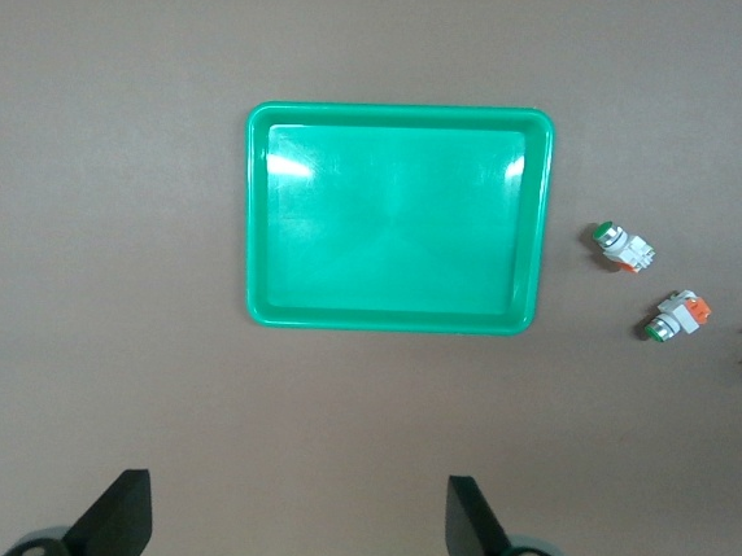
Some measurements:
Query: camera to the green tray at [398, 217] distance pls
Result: 0.586 m
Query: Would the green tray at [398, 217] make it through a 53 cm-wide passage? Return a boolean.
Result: true
